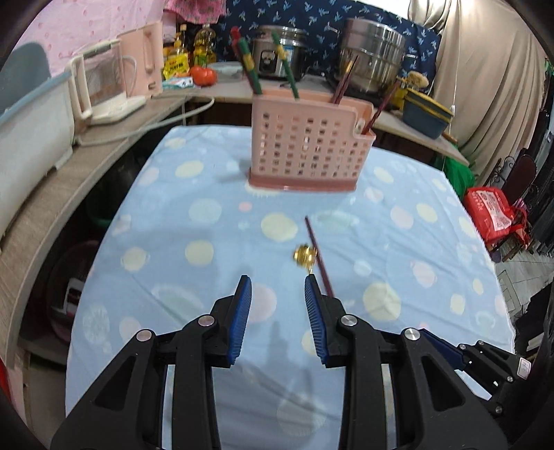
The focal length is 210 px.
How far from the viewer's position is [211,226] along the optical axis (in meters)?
0.269

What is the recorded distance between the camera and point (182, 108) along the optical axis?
20.42 inches

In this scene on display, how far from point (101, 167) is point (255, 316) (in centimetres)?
32.6

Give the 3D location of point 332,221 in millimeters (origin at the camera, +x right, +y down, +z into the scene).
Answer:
(79, -5, 297)

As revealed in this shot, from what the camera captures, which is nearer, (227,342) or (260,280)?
(227,342)

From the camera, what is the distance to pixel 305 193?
331 millimetres

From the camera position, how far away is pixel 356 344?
6.3 centimetres

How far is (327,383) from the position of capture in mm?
159

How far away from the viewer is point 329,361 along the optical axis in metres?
0.064

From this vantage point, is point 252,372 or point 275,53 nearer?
point 252,372

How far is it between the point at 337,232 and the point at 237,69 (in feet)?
2.450

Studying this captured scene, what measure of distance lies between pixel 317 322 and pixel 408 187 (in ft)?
1.368

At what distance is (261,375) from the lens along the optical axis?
0.160m

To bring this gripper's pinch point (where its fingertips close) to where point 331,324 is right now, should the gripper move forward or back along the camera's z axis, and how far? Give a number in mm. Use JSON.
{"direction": "back", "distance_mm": 52}

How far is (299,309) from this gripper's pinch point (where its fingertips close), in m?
0.099

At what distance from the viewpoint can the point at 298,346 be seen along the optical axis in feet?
0.601

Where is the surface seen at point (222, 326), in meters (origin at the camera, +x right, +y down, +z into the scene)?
(-0.022, 0.041, 0.076)

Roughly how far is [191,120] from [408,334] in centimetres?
85.7

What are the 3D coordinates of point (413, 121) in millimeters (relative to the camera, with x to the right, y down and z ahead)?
(527, -398, 629)

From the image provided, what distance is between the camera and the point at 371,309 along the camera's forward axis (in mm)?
214

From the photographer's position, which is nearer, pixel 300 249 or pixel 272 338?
pixel 272 338

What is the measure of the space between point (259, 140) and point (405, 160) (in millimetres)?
429

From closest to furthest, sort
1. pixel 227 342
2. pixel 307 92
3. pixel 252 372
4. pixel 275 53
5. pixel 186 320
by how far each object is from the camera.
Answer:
pixel 227 342 < pixel 252 372 < pixel 186 320 < pixel 307 92 < pixel 275 53

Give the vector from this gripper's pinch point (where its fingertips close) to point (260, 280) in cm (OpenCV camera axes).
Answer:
(-1.8, 2.7, 9.7)

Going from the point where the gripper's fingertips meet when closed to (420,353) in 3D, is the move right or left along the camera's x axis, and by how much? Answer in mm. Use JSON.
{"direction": "right", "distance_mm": 51}

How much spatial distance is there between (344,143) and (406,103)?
24.90 inches

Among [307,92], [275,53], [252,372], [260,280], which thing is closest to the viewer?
[252,372]
